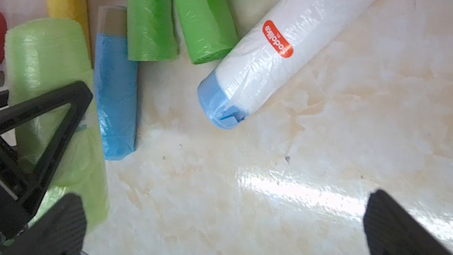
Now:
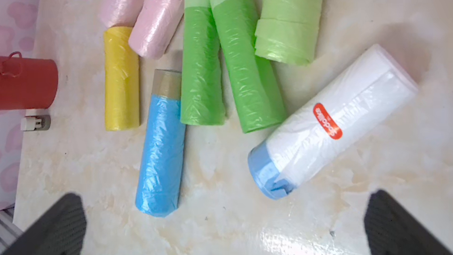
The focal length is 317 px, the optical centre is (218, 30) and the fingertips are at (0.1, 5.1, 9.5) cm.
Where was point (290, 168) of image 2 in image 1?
[240, 94]
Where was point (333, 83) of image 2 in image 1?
out of view
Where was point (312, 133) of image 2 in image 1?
[262, 54]
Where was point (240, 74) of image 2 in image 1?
out of view
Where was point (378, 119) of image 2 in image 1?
[332, 31]
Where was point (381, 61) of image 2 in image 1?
out of view
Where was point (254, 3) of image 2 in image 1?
out of view
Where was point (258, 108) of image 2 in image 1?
[205, 33]
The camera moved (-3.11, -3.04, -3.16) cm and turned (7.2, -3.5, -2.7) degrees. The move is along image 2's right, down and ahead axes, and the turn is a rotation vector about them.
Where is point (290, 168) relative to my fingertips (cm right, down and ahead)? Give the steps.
Same point in image 1: (240, 94)
Lens distortion: small
Corrected for the turn = (240, 94) rotated by (-7.2, 3.5, 2.7) degrees = (257, 139)
Shift in x = 257 - 290 = -33 px
Pixels from centre = 257 - 218 = 39 px
Depth = (focal length × move right - pixels from centre × move ahead) / shift = (317 × (-3.11) - 39 × (-3.16)) / (-33) = (-985.87 - (-123.24)) / (-33) = -862.63 / (-33) = 26.1 cm
Right of the camera ≈ 6.0 cm
Down from the camera ≈ 10.7 cm
Offset = (right, down, depth) - fingertips = (6.0, 10.7, 26.1) - (0.1, 5.1, 9.5) = (5.9, 5.6, 16.6) cm
Between the fingers? no
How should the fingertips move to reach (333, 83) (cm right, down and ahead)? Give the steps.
Same point in image 1: out of view, so can't triangulate
Depth ≈ 25.2 cm
Right of the camera ≈ 9.2 cm
Down from the camera ≈ 3.9 cm
Offset = (right, down, depth) - fingertips = (9.2, 3.9, 25.2) - (0.1, 5.1, 9.5) = (9.1, -1.2, 15.7) cm
Between the fingers? no
